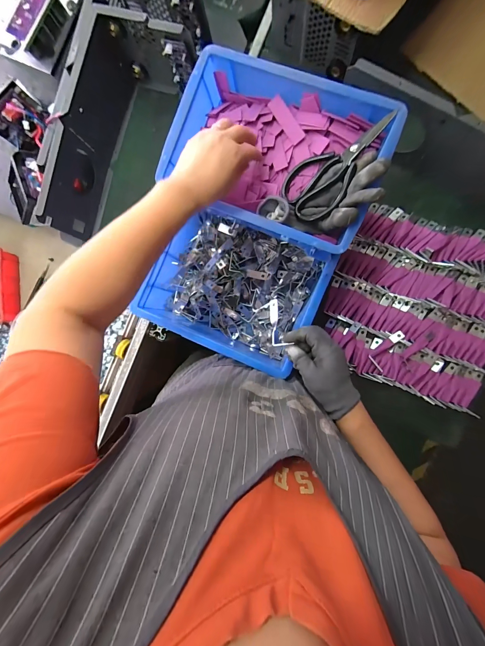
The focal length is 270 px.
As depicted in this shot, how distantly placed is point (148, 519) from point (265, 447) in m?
0.117

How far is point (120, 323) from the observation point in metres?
0.707

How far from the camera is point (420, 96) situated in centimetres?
41.3

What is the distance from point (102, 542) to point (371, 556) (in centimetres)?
19.1

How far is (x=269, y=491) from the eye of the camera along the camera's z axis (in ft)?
0.725

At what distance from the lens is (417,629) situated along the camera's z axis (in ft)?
0.588

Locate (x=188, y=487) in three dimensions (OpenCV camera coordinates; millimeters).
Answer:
(-40, 123, 205)

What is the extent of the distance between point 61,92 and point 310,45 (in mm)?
476

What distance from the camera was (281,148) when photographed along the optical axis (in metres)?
0.412

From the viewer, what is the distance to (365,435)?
371 mm

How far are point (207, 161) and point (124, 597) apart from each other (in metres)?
0.373

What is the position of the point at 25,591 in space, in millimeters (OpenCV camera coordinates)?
(-104, 129, 131)

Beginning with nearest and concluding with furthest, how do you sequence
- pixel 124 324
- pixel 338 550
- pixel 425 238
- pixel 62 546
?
pixel 62 546 → pixel 338 550 → pixel 425 238 → pixel 124 324

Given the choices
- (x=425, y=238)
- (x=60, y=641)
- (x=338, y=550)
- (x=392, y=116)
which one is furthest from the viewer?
(x=425, y=238)

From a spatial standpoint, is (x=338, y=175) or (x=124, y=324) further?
(x=124, y=324)

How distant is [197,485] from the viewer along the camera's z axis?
0.684 ft

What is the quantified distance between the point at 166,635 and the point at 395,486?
32.1 centimetres

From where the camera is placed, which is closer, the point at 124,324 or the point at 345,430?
the point at 345,430

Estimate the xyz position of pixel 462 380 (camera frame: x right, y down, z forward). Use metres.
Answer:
(0.424, 0.111, 0.528)

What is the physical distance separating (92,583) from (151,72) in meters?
0.815

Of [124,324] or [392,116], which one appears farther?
[124,324]

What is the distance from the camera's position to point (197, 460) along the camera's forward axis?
0.225 metres

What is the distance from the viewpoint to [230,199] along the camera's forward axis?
0.418m
